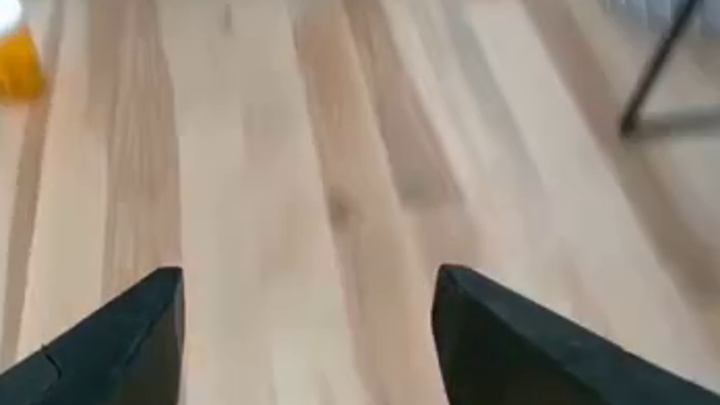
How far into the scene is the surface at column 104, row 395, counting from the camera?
6.4 centimetres.
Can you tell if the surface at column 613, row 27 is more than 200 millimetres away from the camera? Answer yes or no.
Yes.
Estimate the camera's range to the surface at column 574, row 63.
49.5 centimetres.
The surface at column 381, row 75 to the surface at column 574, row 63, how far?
13.4 centimetres.
